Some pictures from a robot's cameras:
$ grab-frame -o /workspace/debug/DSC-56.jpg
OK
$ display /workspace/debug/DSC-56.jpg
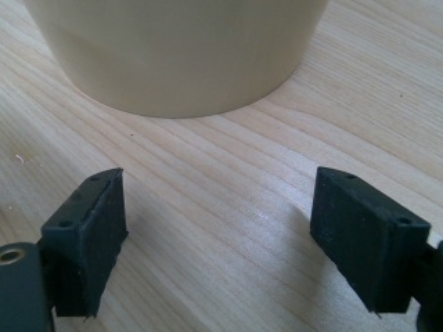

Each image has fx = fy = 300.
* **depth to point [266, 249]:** 10.4 cm.
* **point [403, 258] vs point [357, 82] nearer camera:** Point [403, 258].
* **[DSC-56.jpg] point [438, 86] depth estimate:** 15.1 cm.
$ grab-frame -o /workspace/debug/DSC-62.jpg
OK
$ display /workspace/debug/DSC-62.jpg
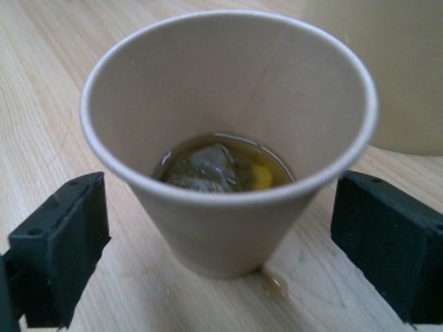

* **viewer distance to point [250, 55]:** 9.4 cm.
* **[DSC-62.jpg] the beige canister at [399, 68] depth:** 13.6 cm.
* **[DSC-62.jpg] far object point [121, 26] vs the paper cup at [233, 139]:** Point [121, 26].
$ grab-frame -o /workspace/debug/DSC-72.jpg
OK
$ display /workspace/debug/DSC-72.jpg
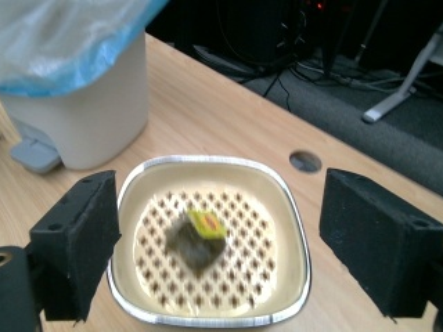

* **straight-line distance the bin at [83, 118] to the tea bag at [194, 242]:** 22.6 cm.
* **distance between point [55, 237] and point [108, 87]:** 33.5 cm.
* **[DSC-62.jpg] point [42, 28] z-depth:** 25.8 cm.
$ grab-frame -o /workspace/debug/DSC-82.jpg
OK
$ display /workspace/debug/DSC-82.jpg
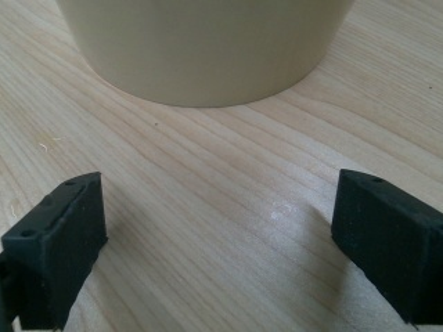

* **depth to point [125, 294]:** 9.1 cm.
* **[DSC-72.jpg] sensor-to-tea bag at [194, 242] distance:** 22.5 cm.
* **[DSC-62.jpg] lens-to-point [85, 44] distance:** 23.9 cm.
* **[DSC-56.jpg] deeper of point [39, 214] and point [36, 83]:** Point [36, 83].
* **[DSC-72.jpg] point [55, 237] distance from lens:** 6.1 cm.
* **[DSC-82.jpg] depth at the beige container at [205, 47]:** 10.1 cm.
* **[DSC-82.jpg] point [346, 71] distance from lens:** 14.5 cm.
